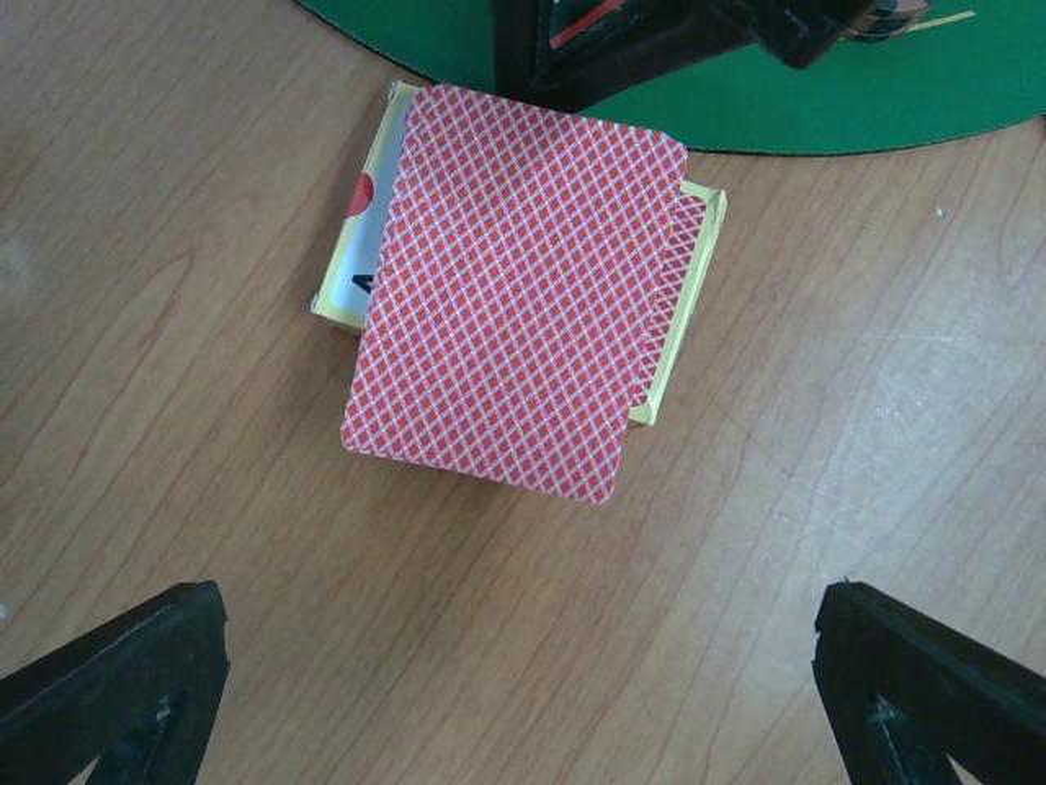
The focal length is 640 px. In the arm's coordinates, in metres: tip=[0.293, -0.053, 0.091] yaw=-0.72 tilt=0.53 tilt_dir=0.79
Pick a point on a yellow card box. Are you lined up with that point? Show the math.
Yellow card box: pixel (353, 246)
Spot straight below the gripper: (509, 549)
Offset right in the image ≈ -0.040 m
Offset up in the image ≈ 0.078 m
Image right, in the arm's axes = (cos(yaw), sin(yaw)) = (cos(-0.72), sin(-0.72)) = (0.752, -0.659)
Image up, in the arm's axes = (-sin(yaw), cos(yaw)) = (0.659, 0.752)
Move = offset right × image right + offset up × image up = -0.040 × (0.752, -0.659) + 0.078 × (0.659, 0.752) = (0.021, 0.085) m
Goal = tip + move = (0.293, -0.053) + (0.021, 0.085) = (0.314, 0.032) m
Distance to move = √(0.021² + 0.085²) = 0.088 m
Lined up (within 0.02 m)? 0.088 ≥ 0.02, so no
